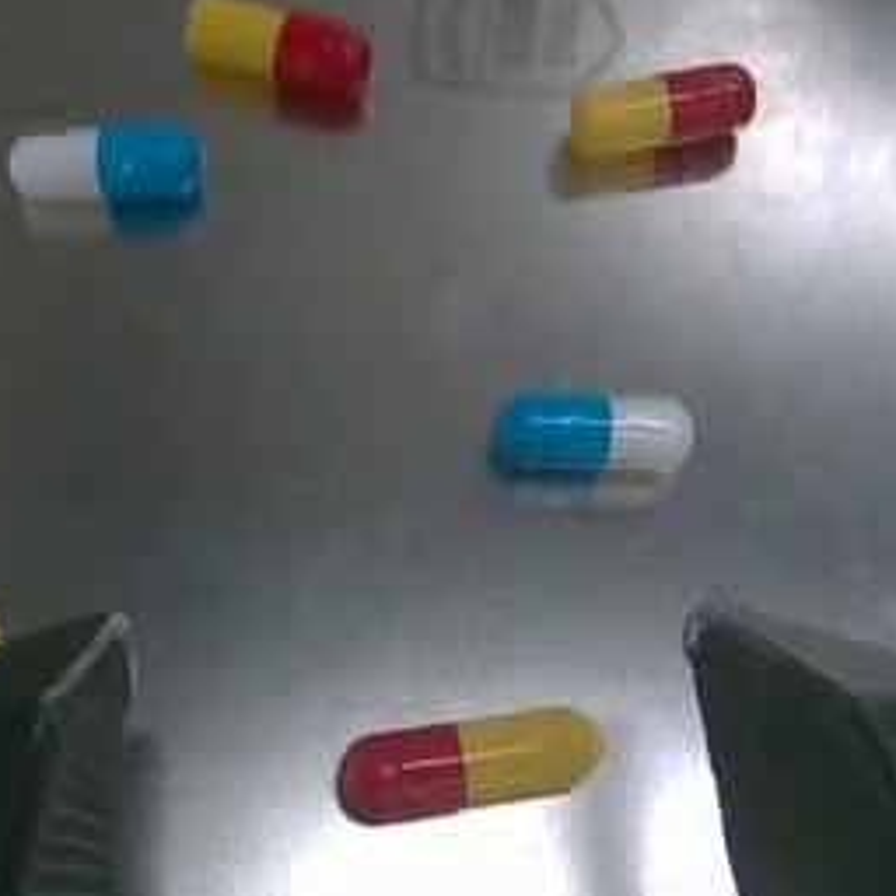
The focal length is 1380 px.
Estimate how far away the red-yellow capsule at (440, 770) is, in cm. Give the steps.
Actual size ≈ 2.3 cm
Opposite edges: (339, 784), (602, 748)
Size in the image = √((602 − 339)² + (784 − 748)²) = 265 px
Distance from the camera = focal length × actual size ÷ size in the image = 1380 × 2.3 ÷ 265 = 12.0 cm
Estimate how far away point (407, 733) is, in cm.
12.2
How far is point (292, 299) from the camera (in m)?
0.143
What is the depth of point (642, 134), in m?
0.147
